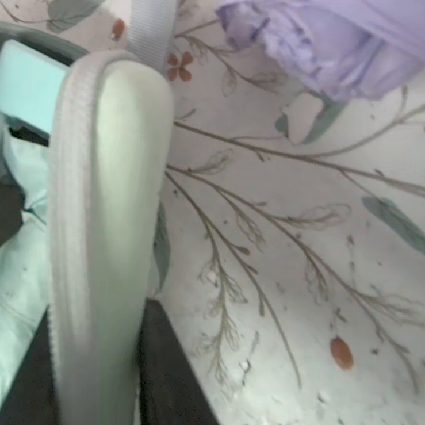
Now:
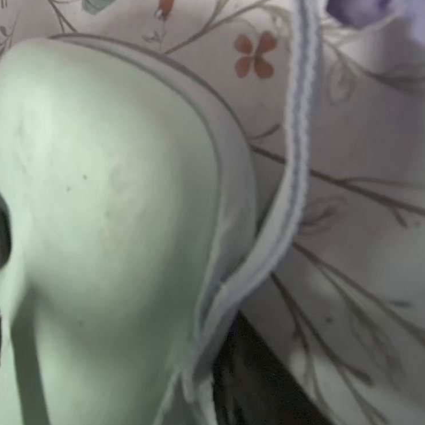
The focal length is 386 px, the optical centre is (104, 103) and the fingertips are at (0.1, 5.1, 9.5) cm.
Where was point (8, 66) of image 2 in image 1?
[12, 62]
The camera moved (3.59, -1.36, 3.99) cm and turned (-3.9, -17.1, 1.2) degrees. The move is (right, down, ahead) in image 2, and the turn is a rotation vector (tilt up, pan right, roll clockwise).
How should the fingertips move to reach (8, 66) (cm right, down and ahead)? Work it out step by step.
In image 1: (12, 62)
Lens distortion: small
Corrected for the turn = (12, 62) rotated by (3.9, 17.1, -1.2) degrees = (128, 37)
Parallax in x = 128 - 8 = 120 px
Pixels from centre = 128 - 104 = 24 px
Depth = (focal length * move right - pixels from centre * move ahead) / parallax = (386 * 3.59 - 24 * 3.99) / 120 = (1385.74 - 95.76) / 120 = 1289.98 / 120 = 10.7 cm
Right of the camera = (x - centre x) * depth / focal length = (8 - 104) * 10.7 / 386 = -2.7 cm
Down from the camera = (y - centre y) * depth / focal length = (66 - 103) * 10.7 / 386 = -1.0 cm
From the fingertips = (right, down, depth) - fingertips = (-2.7, -1.0, 10.7) - (0.1, 5.1, 9.5) = (-2.8, -6.1, 1.2) cm
Between the fingers? no
